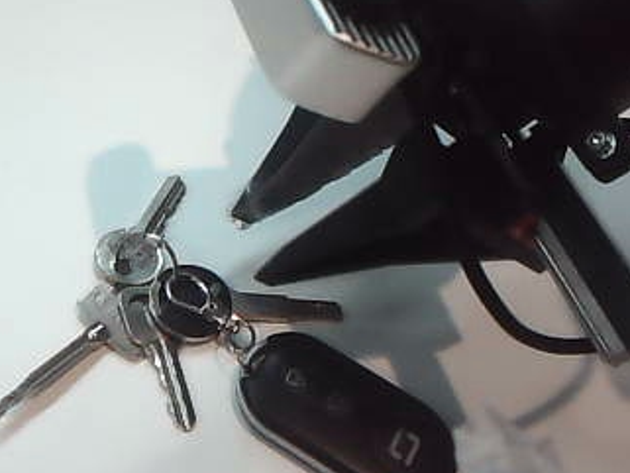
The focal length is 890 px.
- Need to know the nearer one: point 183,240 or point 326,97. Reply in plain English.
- Going with point 326,97.
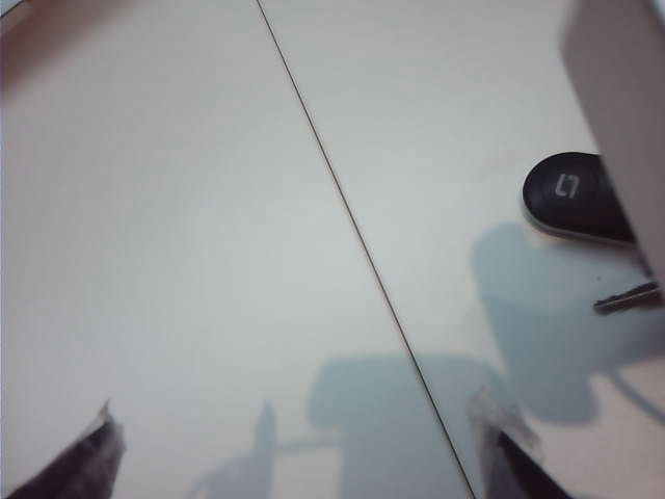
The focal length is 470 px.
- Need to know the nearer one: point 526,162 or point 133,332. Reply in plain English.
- Going with point 526,162.
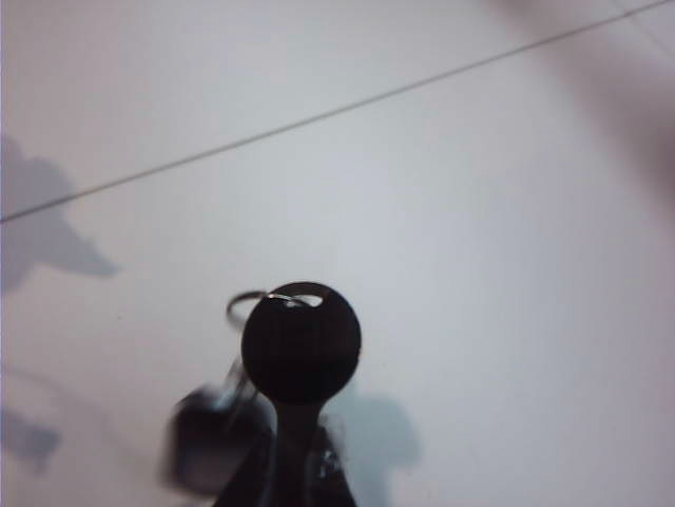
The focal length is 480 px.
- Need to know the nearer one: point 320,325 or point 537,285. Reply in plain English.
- Going with point 320,325.
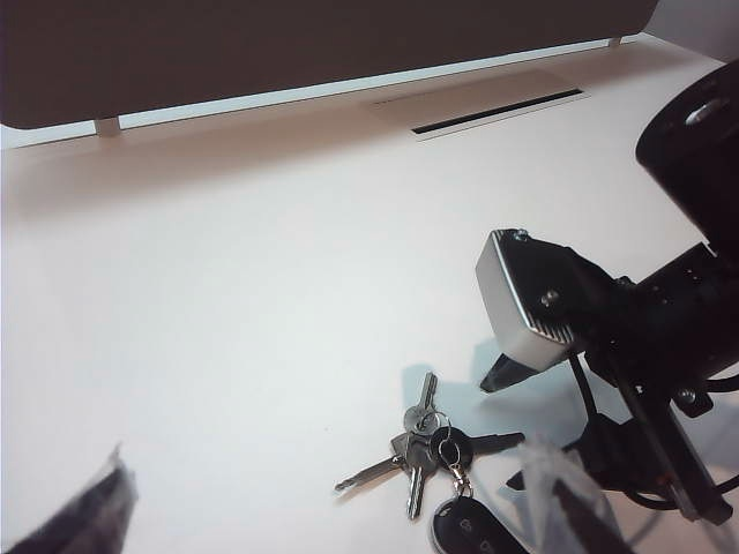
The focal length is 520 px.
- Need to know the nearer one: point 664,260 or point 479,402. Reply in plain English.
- Going with point 479,402.
